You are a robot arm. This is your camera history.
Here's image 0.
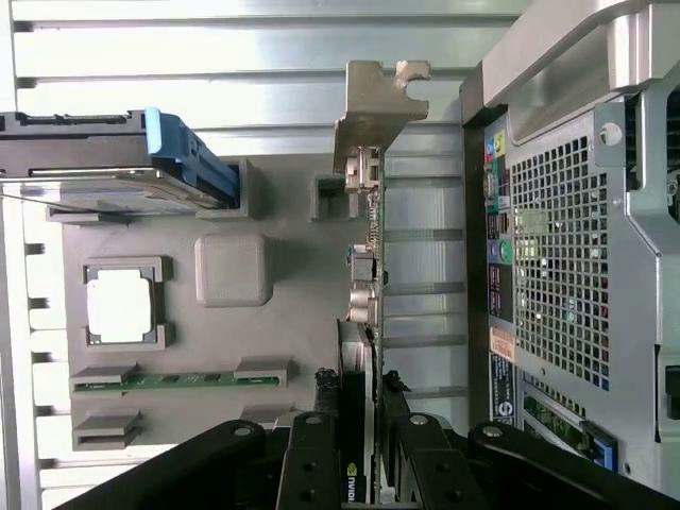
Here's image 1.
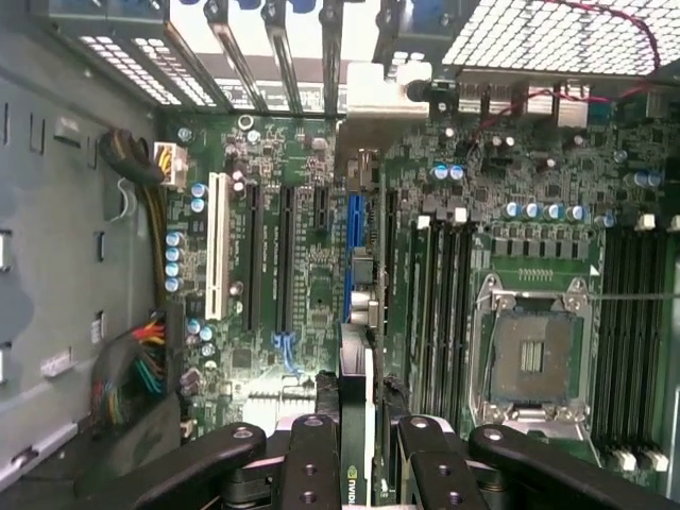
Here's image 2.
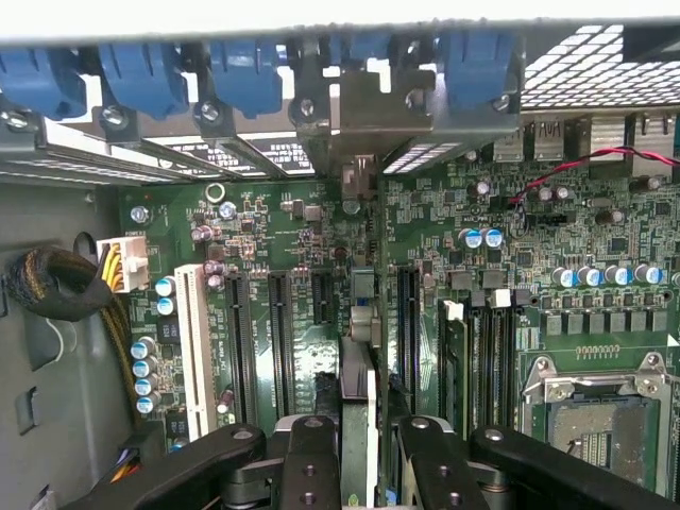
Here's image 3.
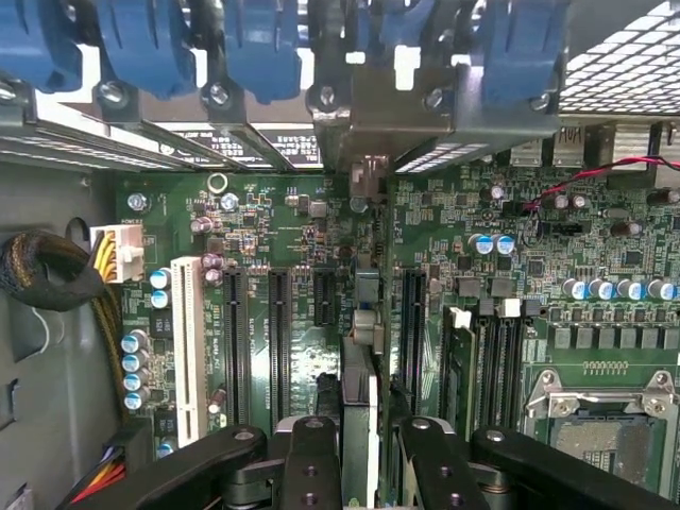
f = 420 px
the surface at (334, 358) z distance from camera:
19.8cm.
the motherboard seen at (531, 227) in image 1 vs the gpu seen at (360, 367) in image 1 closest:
The gpu.
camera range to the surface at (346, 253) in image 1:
25.6cm.
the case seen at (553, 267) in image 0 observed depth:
21.6cm.
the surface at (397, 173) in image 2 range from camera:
18.9cm.
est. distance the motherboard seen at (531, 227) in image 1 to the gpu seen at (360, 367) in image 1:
18.0cm.
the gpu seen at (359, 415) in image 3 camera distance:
12.4cm.
